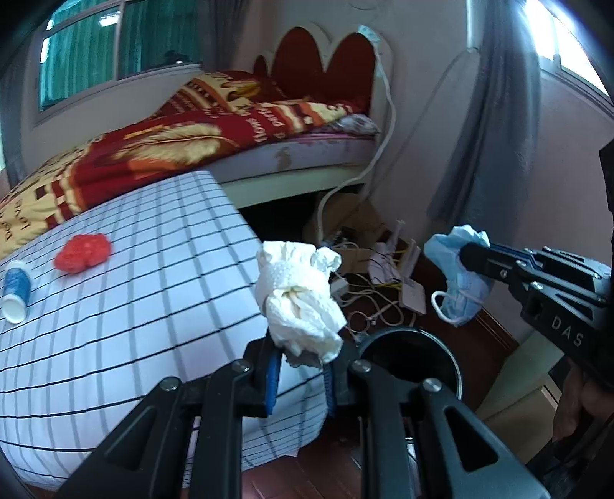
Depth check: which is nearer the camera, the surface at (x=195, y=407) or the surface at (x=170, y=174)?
Of the two, the surface at (x=195, y=407) and the surface at (x=170, y=174), the one nearest the camera is the surface at (x=195, y=407).
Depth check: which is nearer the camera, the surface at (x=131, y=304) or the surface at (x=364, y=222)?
Of the two, the surface at (x=131, y=304) and the surface at (x=364, y=222), the one nearest the camera is the surface at (x=131, y=304).
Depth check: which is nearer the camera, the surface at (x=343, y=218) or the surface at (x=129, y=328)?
Of the two, the surface at (x=343, y=218) and the surface at (x=129, y=328), the one nearest the camera is the surface at (x=129, y=328).
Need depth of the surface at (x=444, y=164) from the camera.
The surface at (x=444, y=164) is at a depth of 26.8 inches.
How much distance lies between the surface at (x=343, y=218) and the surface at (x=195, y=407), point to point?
The surface at (x=195, y=407) lies at a distance from the surface at (x=343, y=218) of about 40.6 inches.
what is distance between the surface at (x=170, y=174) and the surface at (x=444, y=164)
A straight line from the surface at (x=170, y=174) to the surface at (x=444, y=164) would be 34.6 inches long.
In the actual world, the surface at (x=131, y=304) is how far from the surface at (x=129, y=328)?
The surface at (x=131, y=304) and the surface at (x=129, y=328) are 1.3 inches apart.
